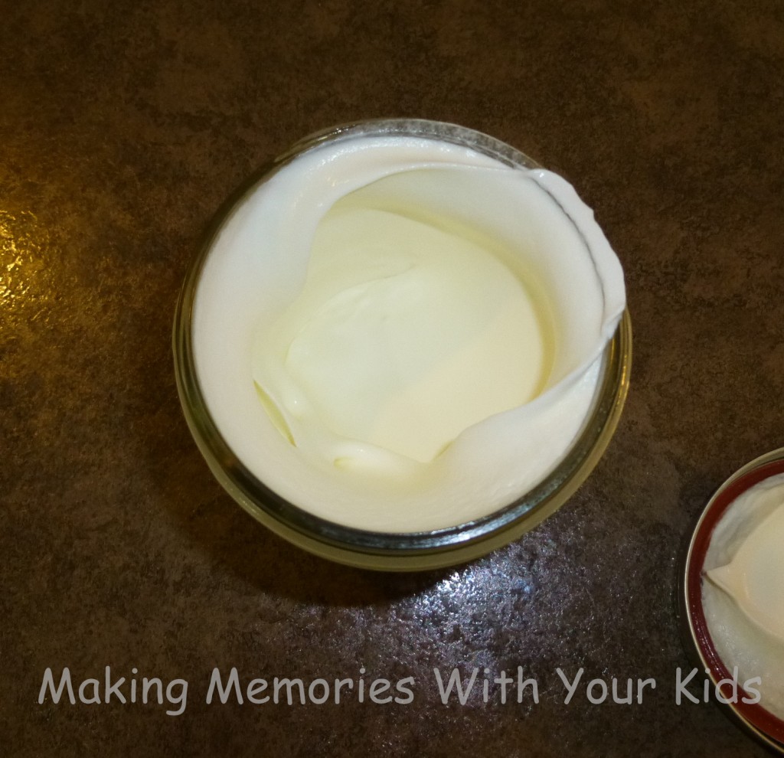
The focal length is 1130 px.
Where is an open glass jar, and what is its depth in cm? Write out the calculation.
Pixel: (236, 373)
Edge pixels: (305, 141), (462, 561)
Span in the image = √((462 − 305)² + (561 − 141)²) = 448 px
True span ≈ 8.3 cm
Depth = focal length × true span / span in the image = 1130 × 8.3 / 448 = 20.9 cm
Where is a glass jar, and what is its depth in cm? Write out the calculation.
Pixel: (390, 542)
Edge pixels: (214, 220), (515, 536)
Span in the image = √((515 − 214)² + (536 − 220)²) = 436 px
True span ≈ 8.1 cm
Depth = focal length × true span / span in the image = 1130 × 8.1 / 436 = 21.0 cm
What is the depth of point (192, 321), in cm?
20.8
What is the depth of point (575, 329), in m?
0.212
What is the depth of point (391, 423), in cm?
23.1
